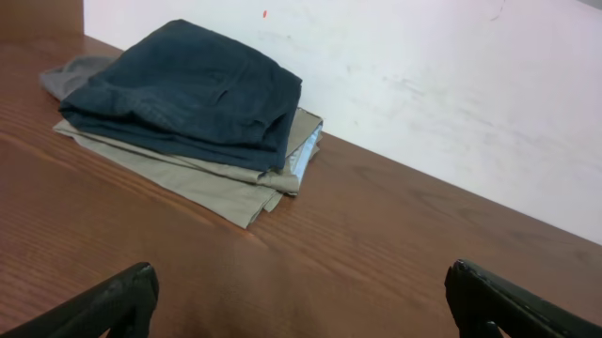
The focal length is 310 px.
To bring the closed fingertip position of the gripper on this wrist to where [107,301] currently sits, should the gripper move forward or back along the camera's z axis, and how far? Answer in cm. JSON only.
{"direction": "back", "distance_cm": 2.5}

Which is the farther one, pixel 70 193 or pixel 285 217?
pixel 285 217

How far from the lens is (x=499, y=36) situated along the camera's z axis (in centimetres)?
48.4

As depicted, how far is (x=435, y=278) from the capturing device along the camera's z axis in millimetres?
373

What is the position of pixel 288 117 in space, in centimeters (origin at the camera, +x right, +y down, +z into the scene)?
(-2.2, -7.8, 46.1)

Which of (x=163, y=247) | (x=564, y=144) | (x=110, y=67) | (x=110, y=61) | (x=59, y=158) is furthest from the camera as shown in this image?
(x=564, y=144)

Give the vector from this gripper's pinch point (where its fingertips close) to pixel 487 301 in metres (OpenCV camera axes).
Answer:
(0.046, -0.001, -0.021)

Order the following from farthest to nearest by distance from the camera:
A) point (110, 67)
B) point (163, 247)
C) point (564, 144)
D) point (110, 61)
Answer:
point (564, 144) → point (110, 61) → point (110, 67) → point (163, 247)

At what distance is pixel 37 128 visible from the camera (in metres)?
0.353

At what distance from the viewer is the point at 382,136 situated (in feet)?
1.977

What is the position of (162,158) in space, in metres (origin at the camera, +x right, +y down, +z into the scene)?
(-0.170, -0.014, 0.369)

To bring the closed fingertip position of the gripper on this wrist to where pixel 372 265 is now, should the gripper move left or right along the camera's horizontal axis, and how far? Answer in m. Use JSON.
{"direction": "right", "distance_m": 0.083}

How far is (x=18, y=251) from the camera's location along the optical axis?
0.236 meters

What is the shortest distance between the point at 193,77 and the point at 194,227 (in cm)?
24.2

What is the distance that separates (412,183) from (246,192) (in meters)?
0.336

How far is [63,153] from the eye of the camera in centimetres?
33.5

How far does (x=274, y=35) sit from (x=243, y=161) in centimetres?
28.9

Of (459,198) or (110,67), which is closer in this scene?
(110,67)

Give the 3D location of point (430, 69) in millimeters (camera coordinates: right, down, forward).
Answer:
(220, -175, 526)

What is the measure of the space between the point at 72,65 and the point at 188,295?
1.269 feet

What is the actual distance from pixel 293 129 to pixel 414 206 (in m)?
0.233

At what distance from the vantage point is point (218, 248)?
30.2 centimetres

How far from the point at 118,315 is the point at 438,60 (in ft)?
1.860

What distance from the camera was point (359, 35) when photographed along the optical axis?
521mm

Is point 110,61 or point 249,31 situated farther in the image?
point 249,31

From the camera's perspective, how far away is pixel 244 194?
36.3 cm

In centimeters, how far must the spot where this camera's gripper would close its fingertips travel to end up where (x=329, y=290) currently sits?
22.9
